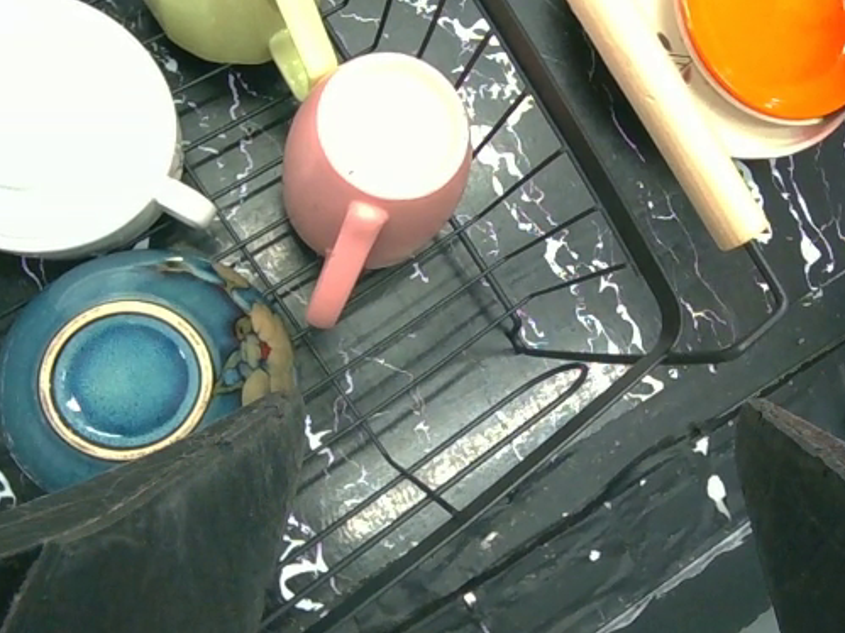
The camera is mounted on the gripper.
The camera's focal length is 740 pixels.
Q1. Between the blue-teal bowl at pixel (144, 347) and the pink mug, which lies closer to the gripper fingers?
A1. the pink mug

Q2. I need to know whether the white cup is less than 5 inches from the hand's fingertips. Answer yes or no.
A2. no

